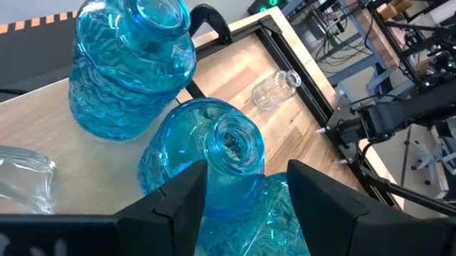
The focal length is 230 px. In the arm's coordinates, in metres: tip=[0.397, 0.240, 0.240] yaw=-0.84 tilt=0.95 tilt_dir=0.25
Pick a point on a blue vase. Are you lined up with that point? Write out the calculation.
Blue vase: at (135, 57)
Going straight down, the gripper lands at: (237, 175)
Error right in the picture ≈ -0.059 m
Error up in the picture ≈ 0.050 m
Picture right, in the arm's axes = (cos(yaw), sin(yaw)) = (cos(-0.84), sin(-0.84)) = (0.667, -0.745)
Picture up, in the arm's axes = (-sin(yaw), cos(yaw)) = (0.745, 0.667)
Move = error right × picture right + error up × picture up = -0.059 × (0.667, -0.745) + 0.050 × (0.745, 0.667) = (-0.002, 0.077) m
Target = tip + move = (0.397, 0.240) + (-0.002, 0.077) = (0.395, 0.317) m
Length of the move = √((-0.002)² + 0.077²) = 0.077 m
Lined up (within 0.02 m)? 0.077 ≥ 0.02, so no
